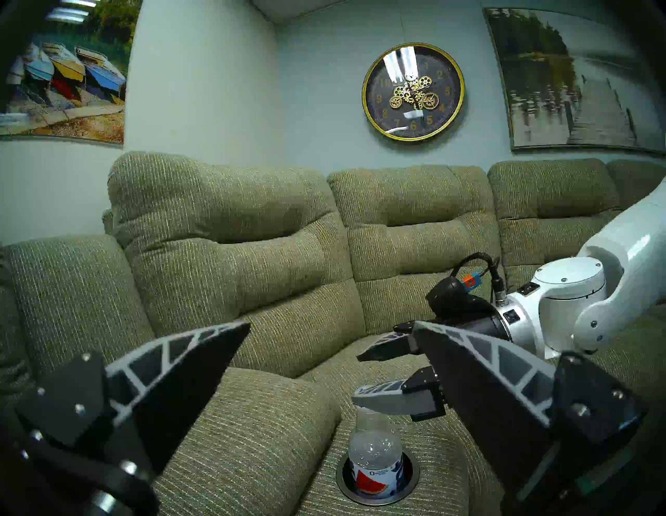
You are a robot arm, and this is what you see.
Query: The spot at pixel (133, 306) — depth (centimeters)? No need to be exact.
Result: 52cm
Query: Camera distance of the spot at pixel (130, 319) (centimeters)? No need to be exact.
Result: 50cm
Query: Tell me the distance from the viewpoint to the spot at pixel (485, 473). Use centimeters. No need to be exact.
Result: 36cm
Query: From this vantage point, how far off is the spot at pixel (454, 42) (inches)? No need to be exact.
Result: 49in
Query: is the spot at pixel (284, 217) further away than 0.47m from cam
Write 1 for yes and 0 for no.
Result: 1
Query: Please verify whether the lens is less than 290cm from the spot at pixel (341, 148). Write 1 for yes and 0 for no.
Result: 1
